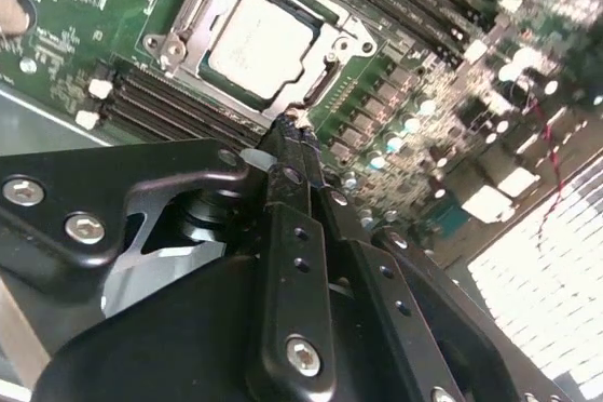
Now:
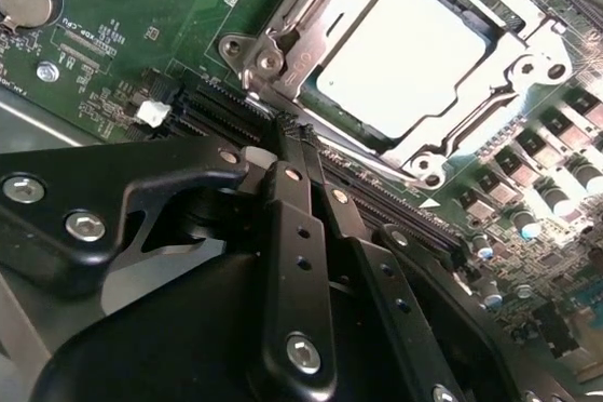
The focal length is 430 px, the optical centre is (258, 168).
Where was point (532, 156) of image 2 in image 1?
[364, 107]
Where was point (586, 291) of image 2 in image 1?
[434, 212]
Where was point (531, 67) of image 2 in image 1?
[346, 45]
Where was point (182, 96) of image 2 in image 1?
[119, 75]
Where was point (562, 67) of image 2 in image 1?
[370, 44]
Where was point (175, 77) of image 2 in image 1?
[116, 65]
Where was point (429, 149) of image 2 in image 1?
[294, 106]
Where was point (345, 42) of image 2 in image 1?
[222, 34]
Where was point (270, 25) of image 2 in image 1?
[173, 26]
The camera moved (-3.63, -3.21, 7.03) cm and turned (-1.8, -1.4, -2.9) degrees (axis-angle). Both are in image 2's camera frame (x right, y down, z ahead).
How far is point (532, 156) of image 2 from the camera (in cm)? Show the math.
Same point in image 1: (364, 107)
Lens distortion: small
Corrected for the turn = (364, 107) rotated by (1.8, 1.4, 2.9) degrees = (379, 99)
Disparity in x = 379 - 532 = -153 px
Pixels from centre = 379 - 258 = 121 px
Depth = (focal length * move right - pixels from centre * move ahead) / disparity = (430 * (-3.63) - 121 * 7.03) / (-153) = (-1560.9 - 850.63) / (-153) = -2411.53 / (-153) = 15.8 cm
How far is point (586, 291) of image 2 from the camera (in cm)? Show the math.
Same point in image 1: (434, 212)
Lens distortion: small
Corrected for the turn = (434, 212) rotated by (1.8, 1.4, 2.9) degrees = (444, 208)
Disparity in x = 444 - 586 = -142 px
Pixels from centre = 444 - 258 = 186 px
Depth = (focal length * move right - pixels from centre * move ahead) / disparity = (430 * (-3.63) - 186 * 7.03) / (-142) = (-1560.9 - 1307.58) / (-142) = -2868.48 / (-142) = 20.2 cm
